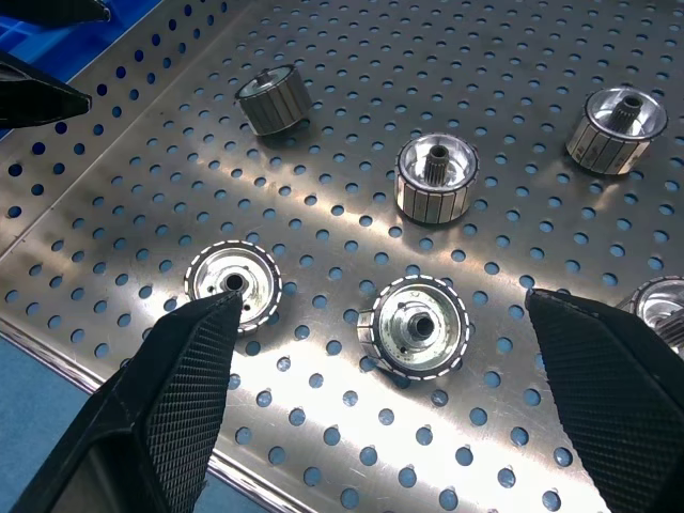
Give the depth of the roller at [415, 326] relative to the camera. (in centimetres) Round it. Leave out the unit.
17
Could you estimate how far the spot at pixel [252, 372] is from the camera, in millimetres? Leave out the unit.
188
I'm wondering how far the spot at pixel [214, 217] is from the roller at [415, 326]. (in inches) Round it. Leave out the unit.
5
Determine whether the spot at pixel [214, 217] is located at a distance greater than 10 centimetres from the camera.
Yep
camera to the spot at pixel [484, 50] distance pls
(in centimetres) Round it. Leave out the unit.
27
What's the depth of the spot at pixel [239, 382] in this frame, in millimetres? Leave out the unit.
187
